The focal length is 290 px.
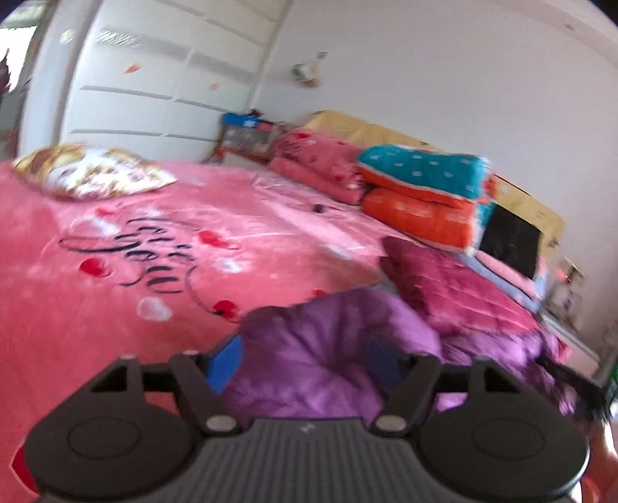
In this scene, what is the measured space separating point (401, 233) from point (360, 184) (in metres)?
0.328

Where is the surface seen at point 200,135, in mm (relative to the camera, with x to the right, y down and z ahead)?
(-876, -1109, 2047)

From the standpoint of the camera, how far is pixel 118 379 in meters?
0.077

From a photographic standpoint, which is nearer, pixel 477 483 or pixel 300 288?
pixel 477 483

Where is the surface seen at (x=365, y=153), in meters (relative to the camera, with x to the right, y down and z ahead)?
(0.281, -0.583, 1.324)

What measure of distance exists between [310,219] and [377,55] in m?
1.647

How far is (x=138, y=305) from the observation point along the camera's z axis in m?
0.301

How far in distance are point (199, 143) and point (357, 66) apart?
138.7 cm

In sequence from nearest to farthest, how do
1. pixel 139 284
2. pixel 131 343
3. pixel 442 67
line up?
pixel 131 343
pixel 139 284
pixel 442 67

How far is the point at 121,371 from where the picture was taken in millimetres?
78

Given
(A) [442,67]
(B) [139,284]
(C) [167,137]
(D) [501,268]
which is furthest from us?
(C) [167,137]

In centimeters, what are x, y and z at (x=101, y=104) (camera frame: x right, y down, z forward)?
(-131.2, -105.9, 123.8)

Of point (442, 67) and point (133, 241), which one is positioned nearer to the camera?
point (133, 241)

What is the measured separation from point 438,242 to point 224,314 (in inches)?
42.05

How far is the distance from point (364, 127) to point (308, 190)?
730 mm

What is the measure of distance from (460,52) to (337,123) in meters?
1.077

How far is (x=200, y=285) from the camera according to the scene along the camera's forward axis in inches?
15.29

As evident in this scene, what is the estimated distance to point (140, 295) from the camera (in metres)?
0.319

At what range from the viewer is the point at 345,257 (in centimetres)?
71.2

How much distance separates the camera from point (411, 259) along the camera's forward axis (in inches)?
18.92

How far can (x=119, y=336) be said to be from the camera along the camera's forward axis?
24.9cm

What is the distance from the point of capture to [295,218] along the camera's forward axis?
86.8cm
